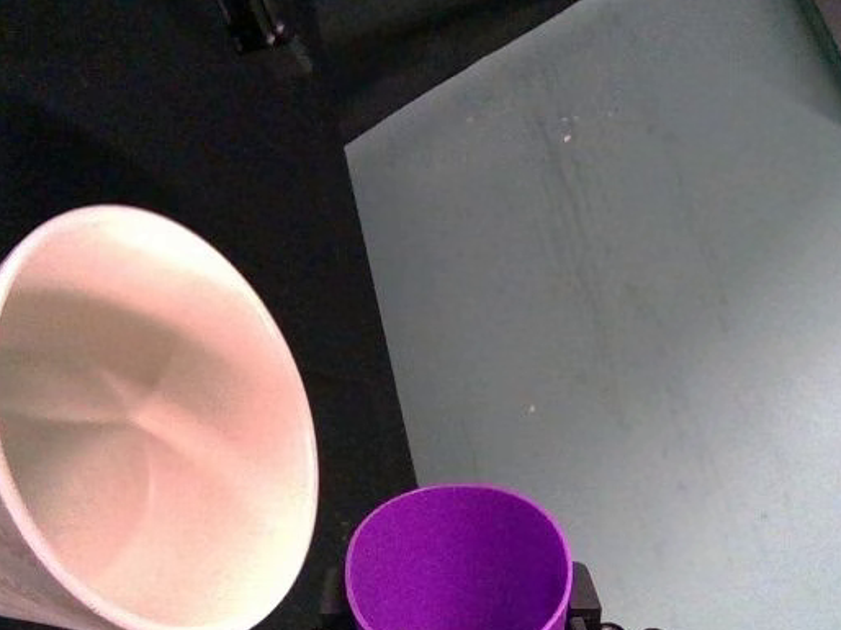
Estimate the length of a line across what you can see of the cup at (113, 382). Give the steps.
Physical size ≈ 12.1 cm
Opposite edges: (78, 629), (138, 209)
Size in pixels = √((138 − 78)² + (629 − 209)²) = 424 px
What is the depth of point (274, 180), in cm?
45.3
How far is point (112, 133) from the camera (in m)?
0.32
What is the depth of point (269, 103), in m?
0.48
